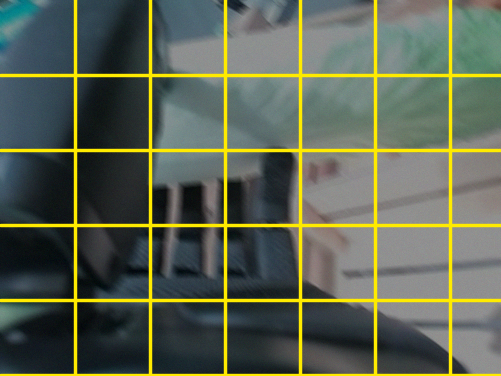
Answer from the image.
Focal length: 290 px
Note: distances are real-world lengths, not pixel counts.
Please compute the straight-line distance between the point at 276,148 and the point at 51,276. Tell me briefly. Somewhere around 95 mm.
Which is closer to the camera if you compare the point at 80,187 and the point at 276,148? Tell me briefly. Going with the point at 80,187.
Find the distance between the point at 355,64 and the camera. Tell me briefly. Roughly 117 mm.
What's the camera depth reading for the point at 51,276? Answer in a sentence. The depth is 43 mm.
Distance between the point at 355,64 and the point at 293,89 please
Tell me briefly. approx 25 mm
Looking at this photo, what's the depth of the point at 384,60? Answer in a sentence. The depth is 120 mm.
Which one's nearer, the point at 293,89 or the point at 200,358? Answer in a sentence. I'd say the point at 200,358.
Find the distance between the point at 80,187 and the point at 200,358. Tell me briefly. About 31 mm.
